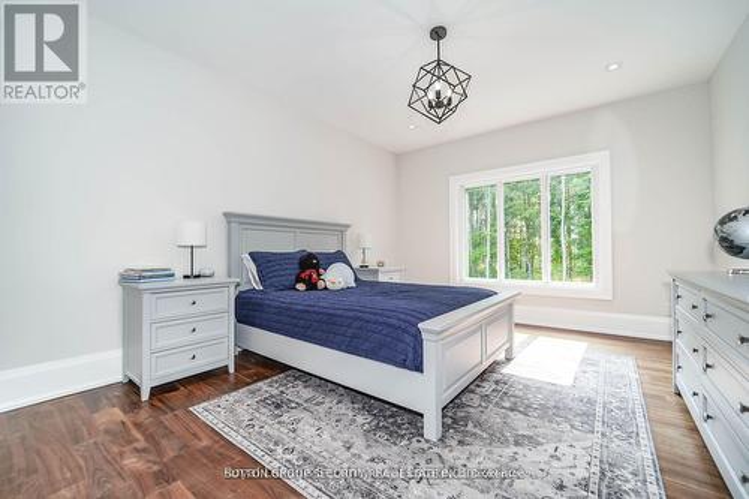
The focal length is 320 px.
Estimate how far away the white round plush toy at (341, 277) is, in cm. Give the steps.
Endpoints: (322, 276), (355, 276)
True span ≈ 34.0 cm
Span in pixels = 355 − 322 = 33 px
Depth = focal length × true span / span in pixels = 320 × 34.0 / 33 = 329.7 cm
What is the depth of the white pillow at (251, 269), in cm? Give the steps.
Endpoints: (245, 253), (258, 290)
True span ≈ 38.1 cm
Span in pixels = √((258 − 245)² + (290 − 253)²) = 39 px
Depth = focal length × true span / span in pixels = 320 × 38.1 / 39 = 312.6 cm
